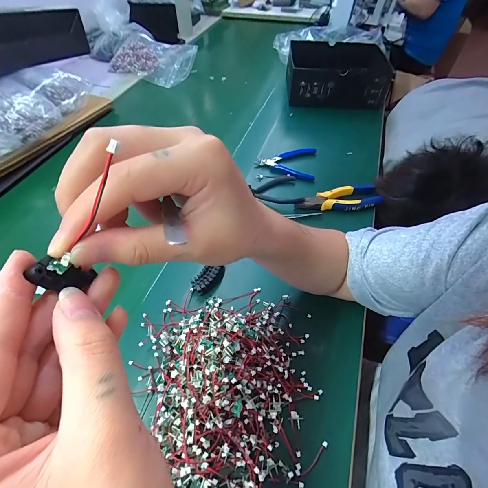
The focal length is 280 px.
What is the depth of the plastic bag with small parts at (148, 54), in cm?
88.5
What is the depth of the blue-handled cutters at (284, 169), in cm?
58.9
